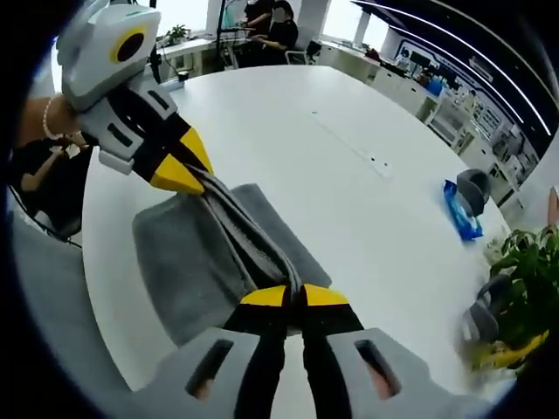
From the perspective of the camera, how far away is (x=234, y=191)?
0.839ft

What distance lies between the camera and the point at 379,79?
75.05 inches

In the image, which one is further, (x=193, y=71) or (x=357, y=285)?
(x=193, y=71)

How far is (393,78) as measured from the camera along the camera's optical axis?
173.8cm

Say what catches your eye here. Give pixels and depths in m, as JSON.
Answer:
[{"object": "towel", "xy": [179, 262], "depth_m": 0.181}, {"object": "table", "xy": [349, 209], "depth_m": 0.276}]

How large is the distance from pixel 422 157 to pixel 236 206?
0.54 meters

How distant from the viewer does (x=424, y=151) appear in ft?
1.51

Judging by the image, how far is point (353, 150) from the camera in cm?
36.8

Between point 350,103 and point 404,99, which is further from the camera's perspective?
point 404,99

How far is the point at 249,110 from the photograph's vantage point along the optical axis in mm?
401

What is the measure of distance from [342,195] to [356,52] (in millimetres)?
3773

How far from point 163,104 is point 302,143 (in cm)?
27.2

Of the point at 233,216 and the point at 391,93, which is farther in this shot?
the point at 391,93

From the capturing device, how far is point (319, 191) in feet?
0.94

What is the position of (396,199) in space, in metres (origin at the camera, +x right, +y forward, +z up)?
(0.205, 0.308, 0.010)

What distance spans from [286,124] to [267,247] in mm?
328

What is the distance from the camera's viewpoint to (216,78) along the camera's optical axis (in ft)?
1.76

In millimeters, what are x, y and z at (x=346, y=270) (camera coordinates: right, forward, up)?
(74, 219, -84)
